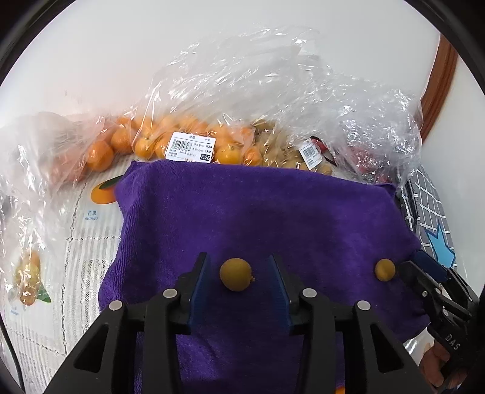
[request] Please work out how wide the small olive-green round fruit near (235, 272) is. (in centimeters) Leave out the unit.
[reply] 2.5
[request] Tell me how far into the scene the purple towel near (329, 227) sits, measured from the camera. (in centimeters) Leave out the unit.
[reply] 19.6
